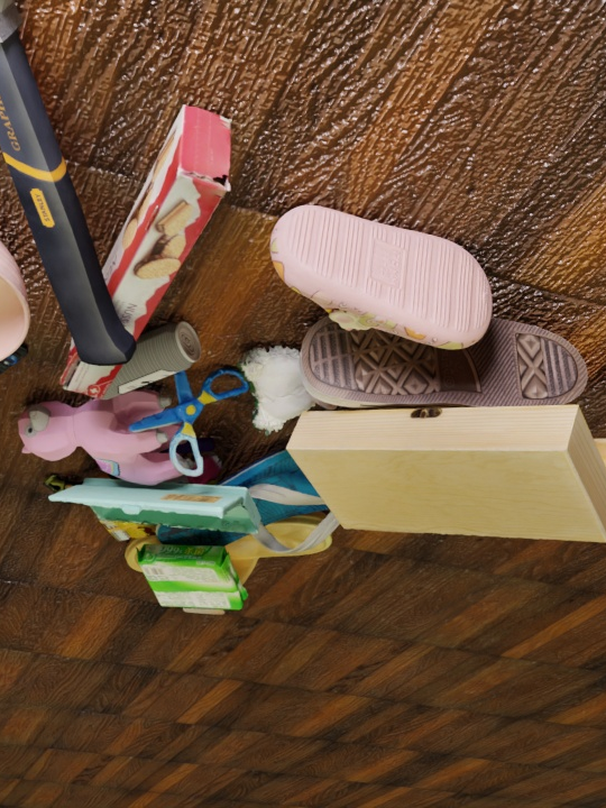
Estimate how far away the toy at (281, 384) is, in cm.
96.1
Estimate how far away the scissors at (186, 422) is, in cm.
96.6
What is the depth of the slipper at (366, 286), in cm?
82.0
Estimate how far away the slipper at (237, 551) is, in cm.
122.7
